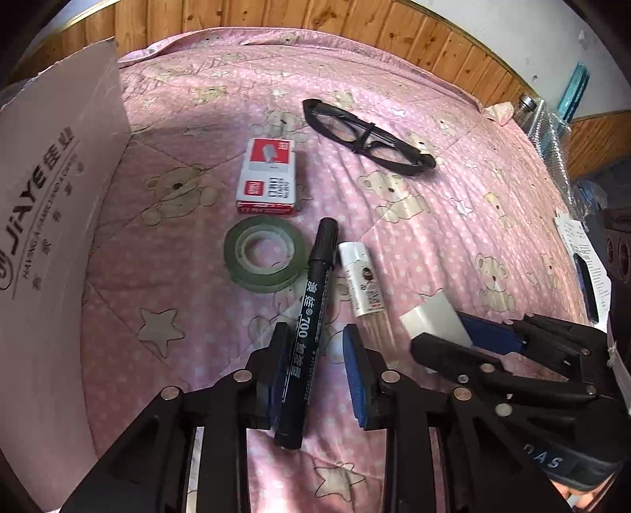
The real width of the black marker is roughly 0.5 inches.
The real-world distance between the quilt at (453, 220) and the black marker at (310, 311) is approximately 6.6 inches.
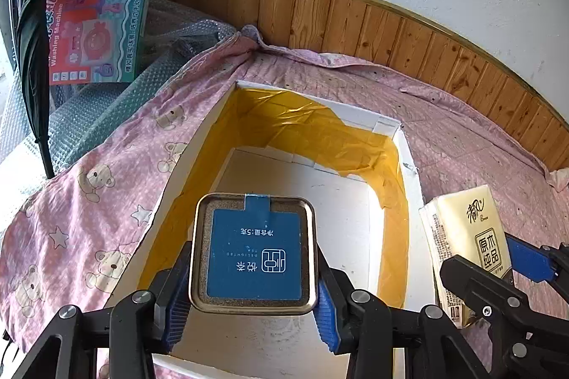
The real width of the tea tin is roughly 1.8 inches.
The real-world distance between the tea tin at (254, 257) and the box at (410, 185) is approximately 8.4 inches.
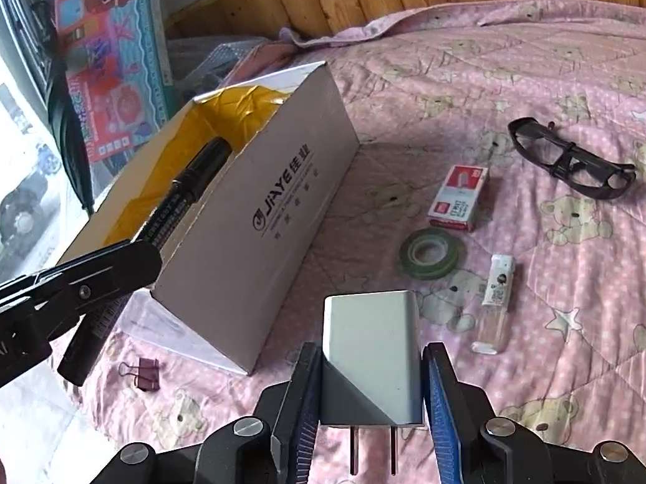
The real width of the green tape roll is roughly 2.0 inches.
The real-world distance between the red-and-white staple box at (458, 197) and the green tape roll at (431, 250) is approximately 2.3 inches.
